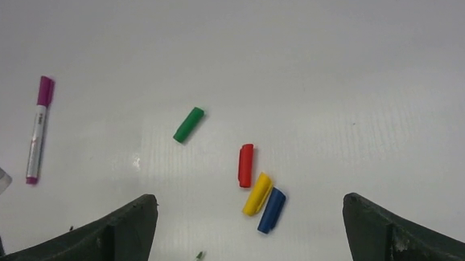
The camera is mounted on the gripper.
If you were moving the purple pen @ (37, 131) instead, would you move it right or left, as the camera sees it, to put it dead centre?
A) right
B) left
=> A) right
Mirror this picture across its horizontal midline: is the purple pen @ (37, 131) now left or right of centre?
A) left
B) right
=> A) left
